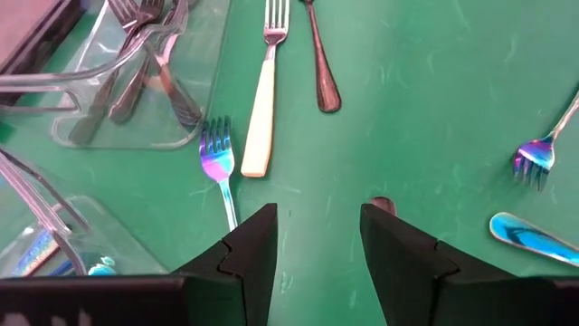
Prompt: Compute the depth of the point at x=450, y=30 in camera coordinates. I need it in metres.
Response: Estimated at 0.263 metres.

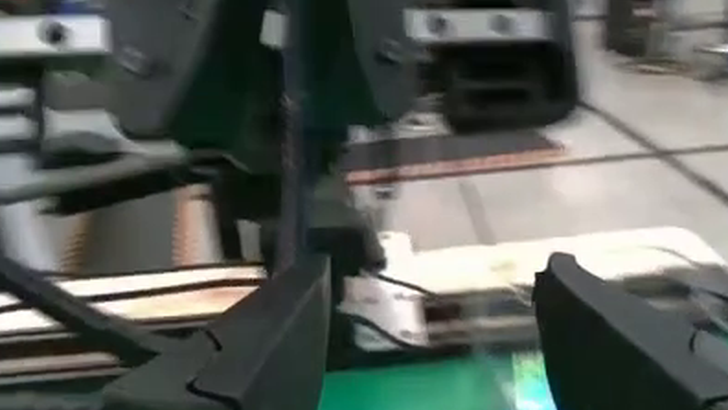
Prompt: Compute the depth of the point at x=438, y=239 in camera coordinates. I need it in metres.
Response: Estimated at 2.322 metres.

